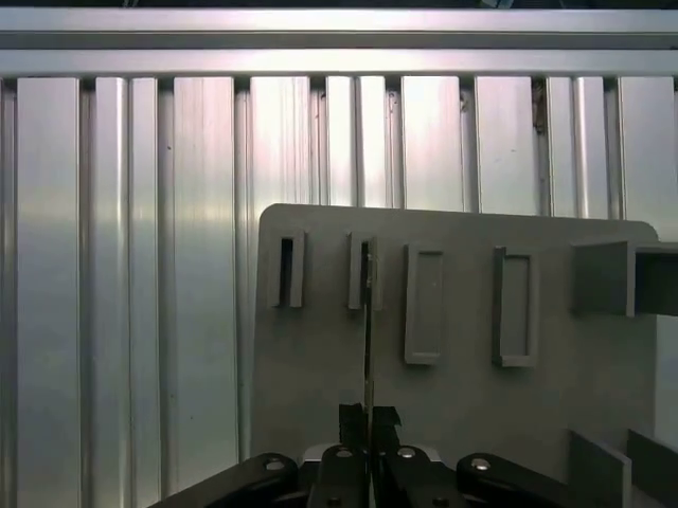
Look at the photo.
> Distance of the ribbed aluminium table located at [128, 266] relative to point [57, 26]? No need to be exact.
129mm
> What's the straight distance from point [136, 264] over to point [227, 147]? No need to be exact.
76mm
> How far away from the viewer does point [604, 357] sit? No need to be exact.
213mm
> Range to point [57, 26]? No need to be exact.
214mm
